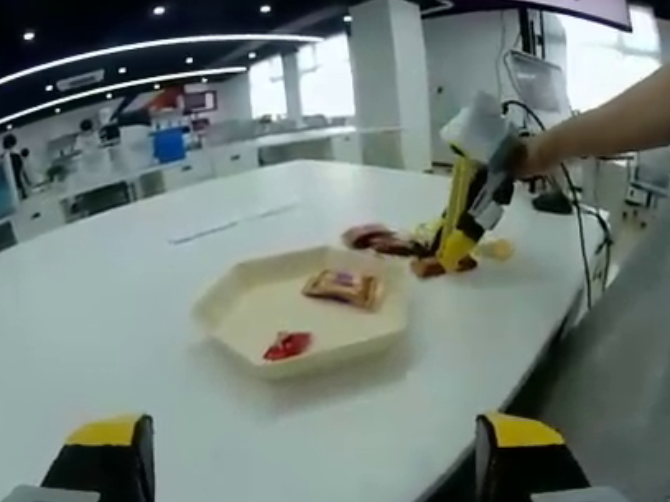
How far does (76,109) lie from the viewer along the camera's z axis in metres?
4.672

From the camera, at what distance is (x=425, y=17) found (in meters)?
4.200

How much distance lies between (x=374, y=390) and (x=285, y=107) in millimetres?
5801

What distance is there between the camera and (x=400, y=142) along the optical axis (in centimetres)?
408.8

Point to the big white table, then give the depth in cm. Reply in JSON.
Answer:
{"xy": [20, 346], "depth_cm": 29.7}

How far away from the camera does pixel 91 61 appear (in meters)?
3.994

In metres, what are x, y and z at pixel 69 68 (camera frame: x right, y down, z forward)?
(-4.227, -3.081, 3.841)

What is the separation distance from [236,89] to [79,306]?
5.864m

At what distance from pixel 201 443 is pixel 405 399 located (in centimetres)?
15.2

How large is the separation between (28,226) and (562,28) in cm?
556.9

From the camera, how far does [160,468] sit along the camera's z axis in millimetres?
179

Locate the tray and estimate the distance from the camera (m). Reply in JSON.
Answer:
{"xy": [260, 305], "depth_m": 0.365}

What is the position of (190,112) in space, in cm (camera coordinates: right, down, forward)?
(-223.7, -220.6, 483.1)

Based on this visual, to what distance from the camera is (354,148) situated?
345.9cm

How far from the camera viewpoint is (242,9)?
149.78 inches

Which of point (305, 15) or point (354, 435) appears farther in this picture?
point (305, 15)

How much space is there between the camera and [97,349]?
0.987ft

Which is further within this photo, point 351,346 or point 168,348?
point 168,348
